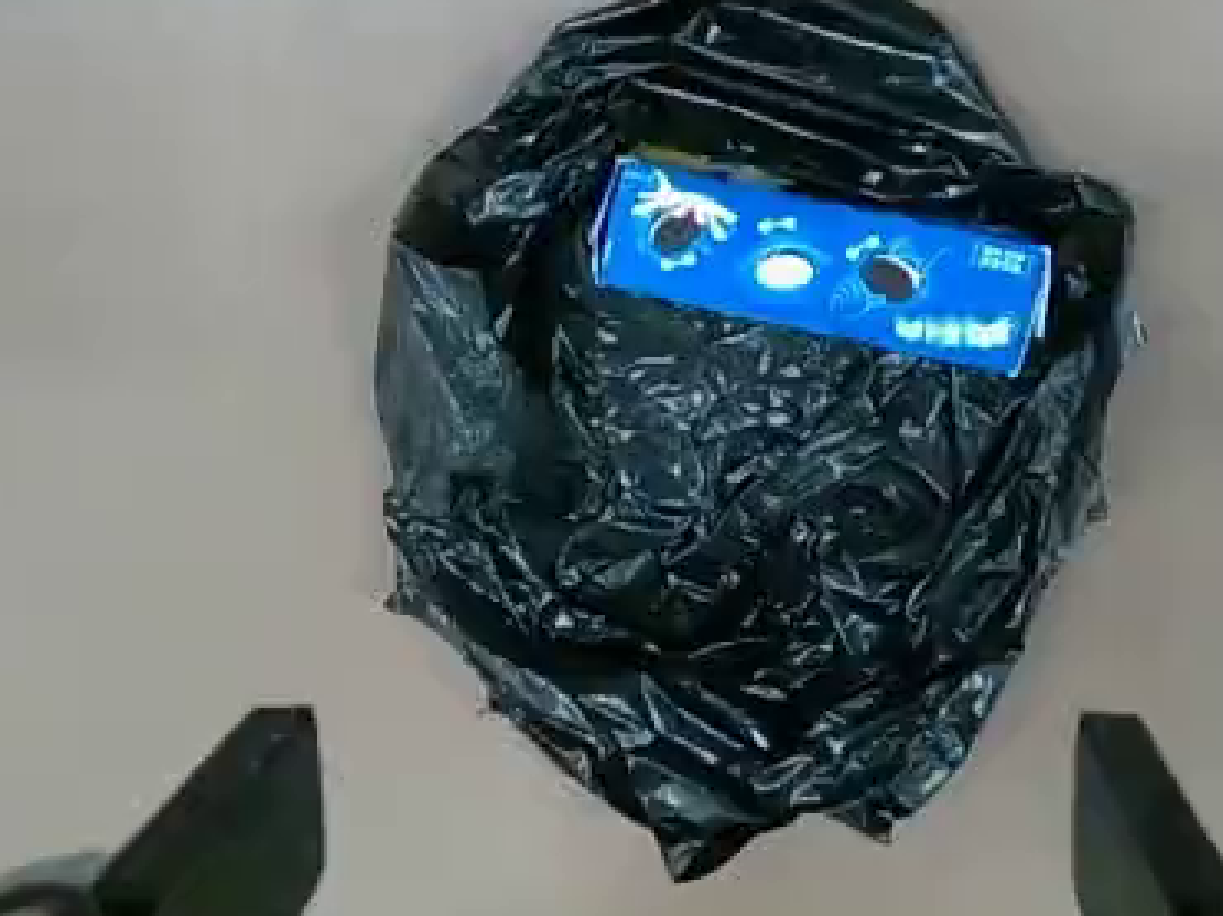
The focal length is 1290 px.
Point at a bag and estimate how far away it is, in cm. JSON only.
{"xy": [732, 596], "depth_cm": 60.0}
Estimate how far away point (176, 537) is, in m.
0.607
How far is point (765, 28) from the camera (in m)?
0.517
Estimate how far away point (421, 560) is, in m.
0.582
